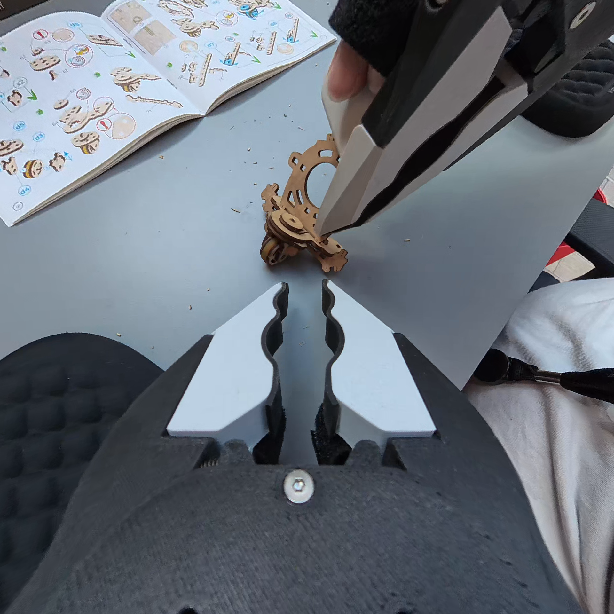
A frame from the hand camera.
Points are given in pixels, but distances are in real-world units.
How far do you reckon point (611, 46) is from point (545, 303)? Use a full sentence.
Measured in 3D, the distance from point (611, 46) to point (545, 303) is 9.5 inches.
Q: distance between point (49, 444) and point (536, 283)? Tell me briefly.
As the crow flies, point (49, 444) to point (536, 283) is 18.3 inches.
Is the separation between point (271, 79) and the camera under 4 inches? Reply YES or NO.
NO
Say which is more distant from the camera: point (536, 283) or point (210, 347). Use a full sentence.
Of point (536, 283) and point (210, 347), the one farther from the camera is point (536, 283).
